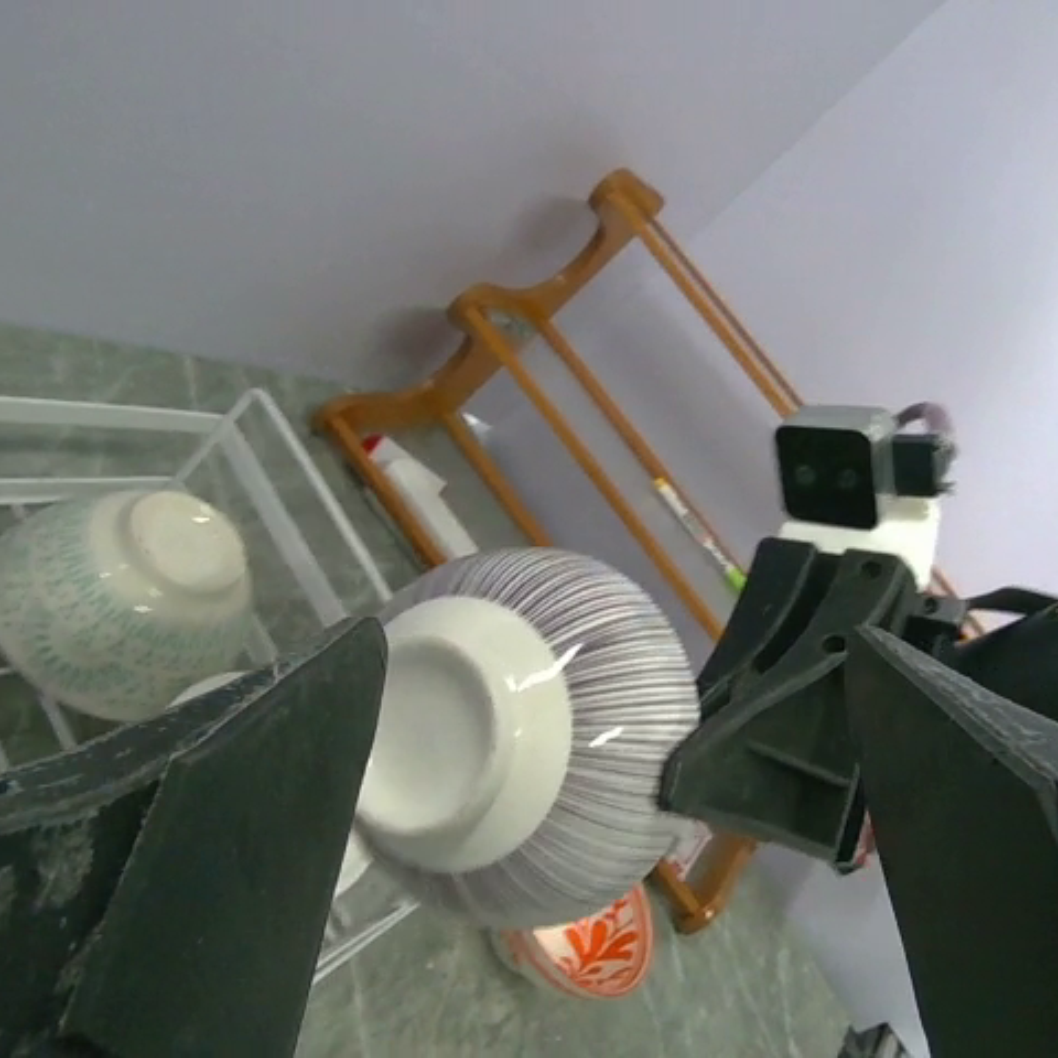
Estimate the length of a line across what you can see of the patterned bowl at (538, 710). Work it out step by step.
True size ≈ 9.9 cm
Edges: (508, 926), (554, 550)
Size in the image = sqrt((554 - 508)^2 + (926 - 550)^2) = 379 px
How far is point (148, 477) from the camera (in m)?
0.528
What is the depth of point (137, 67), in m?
0.432
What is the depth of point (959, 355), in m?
0.744
